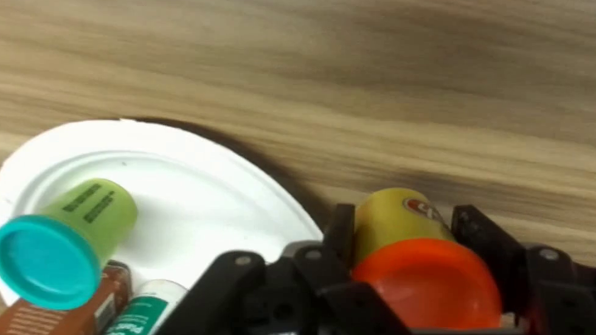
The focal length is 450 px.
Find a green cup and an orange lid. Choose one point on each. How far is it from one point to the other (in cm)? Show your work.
Green cup: pixel (52, 247), depth ≈ 20.5 cm
Orange lid: pixel (431, 279), depth ≈ 13.6 cm
Offset across the image ≈ 15.7 cm
Depth offset = 20.5 − 13.6 = 6.9 cm
Straight-line distance = √(offset across the image² + depth offset²) = √(15.7² + 6.9²) = 17.1 cm
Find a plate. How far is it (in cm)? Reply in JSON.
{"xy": [214, 207], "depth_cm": 24.3}
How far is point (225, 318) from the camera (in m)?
0.10
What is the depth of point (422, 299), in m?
0.14
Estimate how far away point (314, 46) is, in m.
0.20
